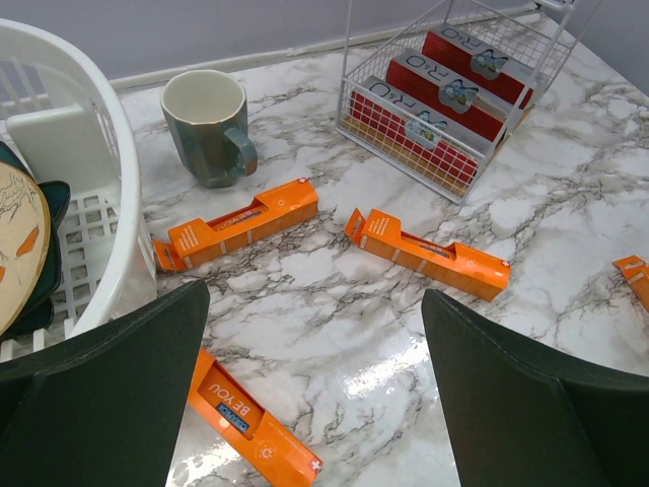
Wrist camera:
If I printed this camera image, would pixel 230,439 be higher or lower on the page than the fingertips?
lower
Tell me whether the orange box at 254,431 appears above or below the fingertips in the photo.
below
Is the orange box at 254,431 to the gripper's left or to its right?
left
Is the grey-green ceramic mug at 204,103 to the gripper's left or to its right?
left
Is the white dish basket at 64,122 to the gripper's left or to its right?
left
